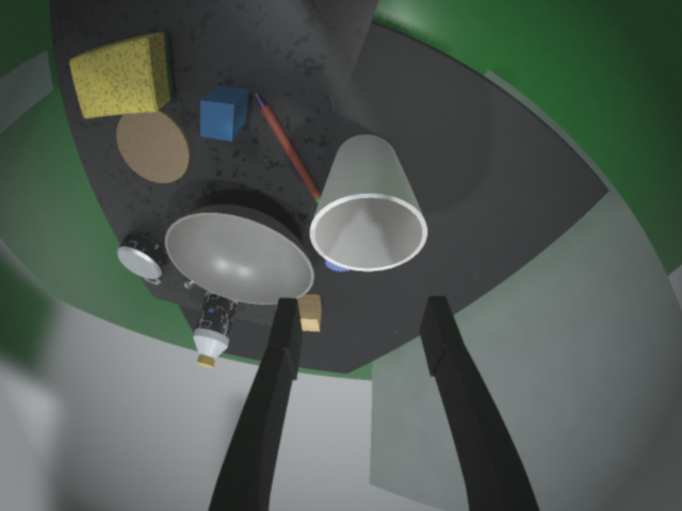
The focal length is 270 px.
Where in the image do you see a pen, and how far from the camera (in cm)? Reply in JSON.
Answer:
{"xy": [288, 148], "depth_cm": 21.3}

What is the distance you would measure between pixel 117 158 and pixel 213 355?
0.33m

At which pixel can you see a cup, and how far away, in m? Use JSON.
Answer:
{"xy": [368, 219], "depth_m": 0.224}

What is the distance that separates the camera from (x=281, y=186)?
257 mm

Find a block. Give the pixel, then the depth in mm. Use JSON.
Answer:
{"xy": [223, 112], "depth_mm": 159}

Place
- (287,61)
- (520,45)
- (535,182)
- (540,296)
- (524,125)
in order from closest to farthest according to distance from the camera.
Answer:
(287,61)
(524,125)
(535,182)
(540,296)
(520,45)

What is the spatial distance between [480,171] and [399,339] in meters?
0.48

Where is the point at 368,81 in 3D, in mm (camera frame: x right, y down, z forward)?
(20, -131, 170)

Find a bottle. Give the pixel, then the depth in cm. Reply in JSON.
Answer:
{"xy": [213, 327], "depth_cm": 39.6}

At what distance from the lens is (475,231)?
29.6 centimetres

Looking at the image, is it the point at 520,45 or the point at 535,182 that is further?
the point at 520,45

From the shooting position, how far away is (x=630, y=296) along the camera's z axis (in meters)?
0.22

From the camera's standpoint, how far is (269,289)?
36.3 cm

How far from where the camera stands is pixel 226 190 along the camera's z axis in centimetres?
26.1

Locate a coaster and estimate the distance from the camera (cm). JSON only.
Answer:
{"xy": [153, 145], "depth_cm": 20.5}

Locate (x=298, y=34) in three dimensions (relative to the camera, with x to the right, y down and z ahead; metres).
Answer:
(-0.029, -0.154, 0.139)

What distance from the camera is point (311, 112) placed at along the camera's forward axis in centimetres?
19.2

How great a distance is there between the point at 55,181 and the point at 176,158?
1.93 metres

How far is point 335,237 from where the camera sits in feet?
0.67

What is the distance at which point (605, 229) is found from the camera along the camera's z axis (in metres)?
0.28

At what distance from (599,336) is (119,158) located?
0.69 metres

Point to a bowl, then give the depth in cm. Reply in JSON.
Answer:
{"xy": [240, 254], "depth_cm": 34.8}

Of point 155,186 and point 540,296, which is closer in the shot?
point 155,186
